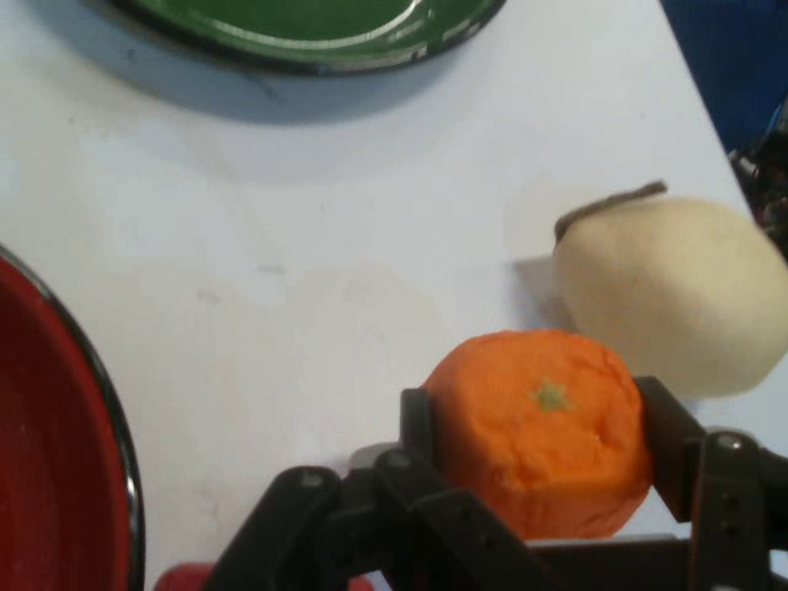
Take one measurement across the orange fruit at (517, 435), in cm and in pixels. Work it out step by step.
Real size ≈ 4.9 cm
Edges: (419, 435), (644, 435)
Size in the image = 644 - 419 = 225 px
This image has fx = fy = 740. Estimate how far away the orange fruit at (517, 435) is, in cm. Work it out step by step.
Depth = focal length * real size / size in the image = 740 * 4.9 / 225 = 16.1 cm
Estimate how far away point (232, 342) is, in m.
0.265
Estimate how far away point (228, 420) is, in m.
0.254
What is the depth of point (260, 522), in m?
0.118
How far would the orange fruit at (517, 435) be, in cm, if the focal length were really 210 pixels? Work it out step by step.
Depth = focal length * real size / size in the image = 210 * 4.9 / 225 = 4.6 cm
